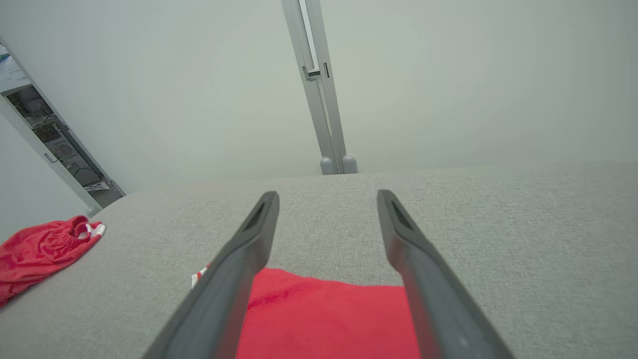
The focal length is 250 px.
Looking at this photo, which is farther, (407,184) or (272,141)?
(272,141)

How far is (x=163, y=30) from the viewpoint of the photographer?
2.074ft

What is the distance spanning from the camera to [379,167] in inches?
28.94

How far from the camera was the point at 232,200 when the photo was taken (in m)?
0.440

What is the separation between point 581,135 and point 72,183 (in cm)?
150.2

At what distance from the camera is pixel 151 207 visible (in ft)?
1.611

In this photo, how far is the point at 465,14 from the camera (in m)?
0.482

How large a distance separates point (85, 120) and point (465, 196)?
1.220 metres

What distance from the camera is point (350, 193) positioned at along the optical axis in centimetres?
38.7

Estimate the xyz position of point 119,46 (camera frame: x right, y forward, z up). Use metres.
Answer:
(-0.569, 0.683, 0.380)

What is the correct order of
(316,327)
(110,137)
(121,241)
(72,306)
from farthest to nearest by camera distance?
(110,137) → (121,241) → (72,306) → (316,327)

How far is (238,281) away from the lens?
69mm

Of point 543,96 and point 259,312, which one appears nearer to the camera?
point 259,312

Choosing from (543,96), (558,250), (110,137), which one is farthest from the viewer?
(110,137)

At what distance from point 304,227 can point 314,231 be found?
0.060ft

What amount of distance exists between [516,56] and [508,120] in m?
0.147

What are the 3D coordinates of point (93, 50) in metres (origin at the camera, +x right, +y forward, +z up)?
(-0.674, 0.707, 0.387)

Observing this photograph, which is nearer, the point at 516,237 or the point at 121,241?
the point at 516,237

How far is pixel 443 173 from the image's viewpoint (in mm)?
386

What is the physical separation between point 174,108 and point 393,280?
809mm

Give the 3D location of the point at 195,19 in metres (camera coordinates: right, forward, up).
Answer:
(-0.304, 0.599, 0.396)

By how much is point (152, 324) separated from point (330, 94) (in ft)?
1.889

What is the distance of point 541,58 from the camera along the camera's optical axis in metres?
0.492
